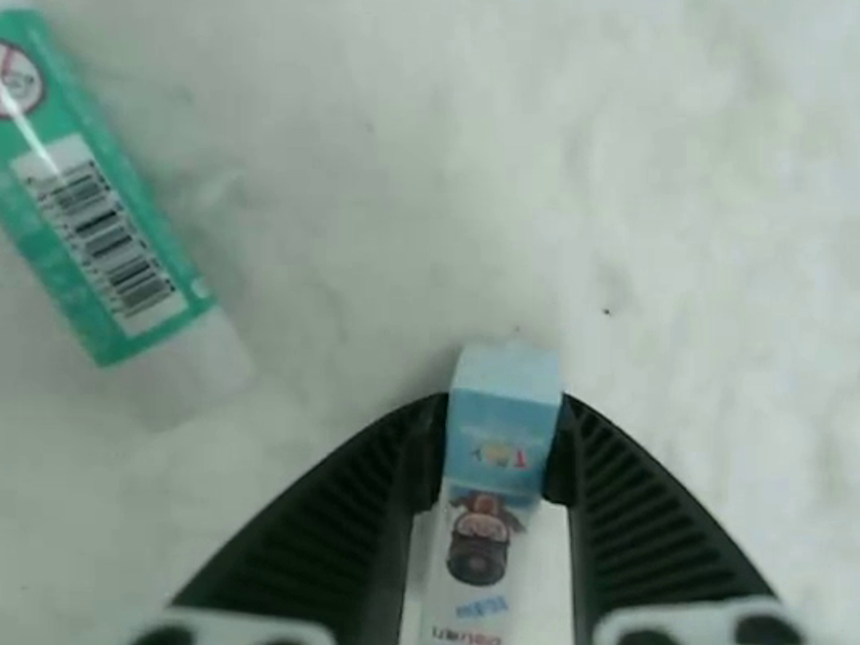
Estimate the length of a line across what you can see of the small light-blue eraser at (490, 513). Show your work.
True size ≈ 1.6 cm
Edge pixels: (440, 507), (531, 519)
Size in the image = √((531 − 440)² + (519 − 507)²) = 92 px
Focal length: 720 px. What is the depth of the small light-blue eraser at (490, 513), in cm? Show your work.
Depth = focal length × true size ÷ size in the image = 720 × 1.6 ÷ 92 = 12.5 cm
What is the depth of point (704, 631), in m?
0.079
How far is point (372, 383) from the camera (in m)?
0.131
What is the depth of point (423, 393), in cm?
13.2
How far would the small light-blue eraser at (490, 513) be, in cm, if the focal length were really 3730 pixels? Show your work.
Depth = focal length × true size ÷ size in the image = 3730 × 1.6 ÷ 92 = 64.9 cm
